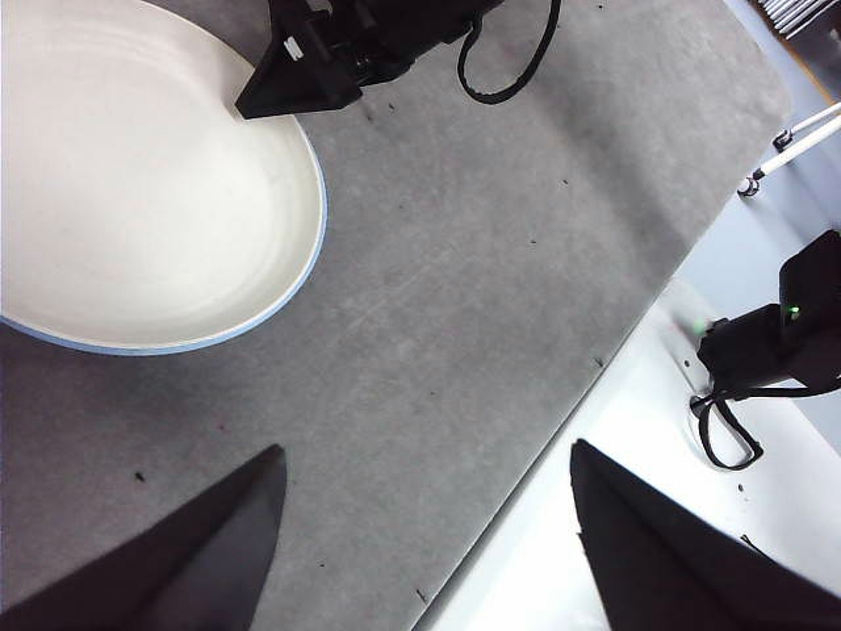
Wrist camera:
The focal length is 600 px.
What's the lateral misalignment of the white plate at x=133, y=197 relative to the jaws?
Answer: Left 152 millimeters
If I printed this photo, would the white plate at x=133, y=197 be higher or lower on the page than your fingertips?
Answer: Higher
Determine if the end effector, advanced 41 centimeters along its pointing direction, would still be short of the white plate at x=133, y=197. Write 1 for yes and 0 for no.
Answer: 0
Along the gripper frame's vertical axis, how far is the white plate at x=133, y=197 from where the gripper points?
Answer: Up 21 millimeters
